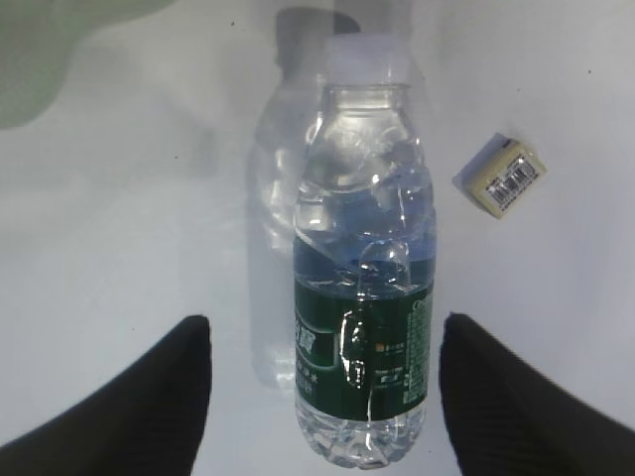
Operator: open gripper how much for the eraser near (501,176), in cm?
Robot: approximately 2.3 cm
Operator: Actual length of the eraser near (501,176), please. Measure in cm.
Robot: approximately 3.3 cm
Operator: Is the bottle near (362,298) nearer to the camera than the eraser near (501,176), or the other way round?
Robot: the bottle
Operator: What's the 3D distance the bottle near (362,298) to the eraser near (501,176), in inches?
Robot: approximately 3.7 in
